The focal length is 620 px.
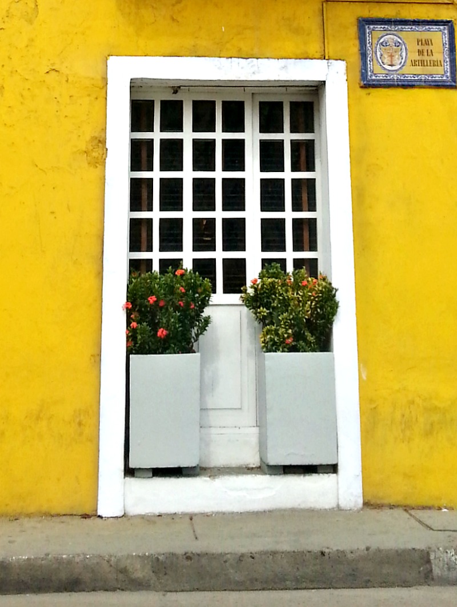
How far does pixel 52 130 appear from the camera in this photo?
4.77 metres

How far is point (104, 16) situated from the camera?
4859 mm

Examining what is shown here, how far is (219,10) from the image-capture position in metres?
4.94

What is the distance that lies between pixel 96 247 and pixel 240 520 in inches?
89.1

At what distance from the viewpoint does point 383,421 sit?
15.4ft

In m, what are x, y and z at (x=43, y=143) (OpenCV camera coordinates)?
(-1.43, -1.23, 4.75)

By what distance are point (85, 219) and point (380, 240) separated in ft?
7.54

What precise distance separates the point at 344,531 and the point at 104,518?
1.69 meters

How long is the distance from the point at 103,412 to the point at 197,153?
2.28 metres

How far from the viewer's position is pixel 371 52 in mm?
4992

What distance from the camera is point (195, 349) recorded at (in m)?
4.95

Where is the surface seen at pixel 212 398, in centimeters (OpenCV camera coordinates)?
(-13, 77, 499)

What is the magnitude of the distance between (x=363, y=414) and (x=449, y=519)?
0.94 metres

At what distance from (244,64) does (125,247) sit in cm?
174

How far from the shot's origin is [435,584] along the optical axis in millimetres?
3814

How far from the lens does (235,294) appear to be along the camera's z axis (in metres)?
5.08

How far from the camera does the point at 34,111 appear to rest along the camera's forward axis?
4777 mm

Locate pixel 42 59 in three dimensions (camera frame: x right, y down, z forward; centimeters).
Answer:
(-146, -191, 482)

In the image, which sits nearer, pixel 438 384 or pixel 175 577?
pixel 175 577

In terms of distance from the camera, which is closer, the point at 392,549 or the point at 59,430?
the point at 392,549

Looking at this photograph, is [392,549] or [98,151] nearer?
[392,549]
